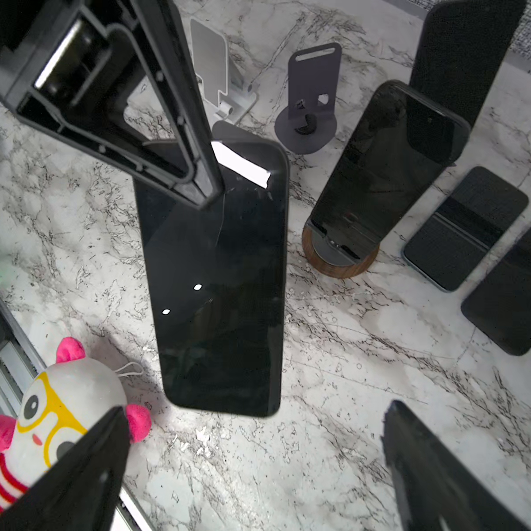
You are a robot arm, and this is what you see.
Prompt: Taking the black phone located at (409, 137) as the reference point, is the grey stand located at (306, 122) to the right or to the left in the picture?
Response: Left

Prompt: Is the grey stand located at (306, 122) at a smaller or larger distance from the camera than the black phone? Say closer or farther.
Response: Farther

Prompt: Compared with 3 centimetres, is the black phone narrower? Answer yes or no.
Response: No

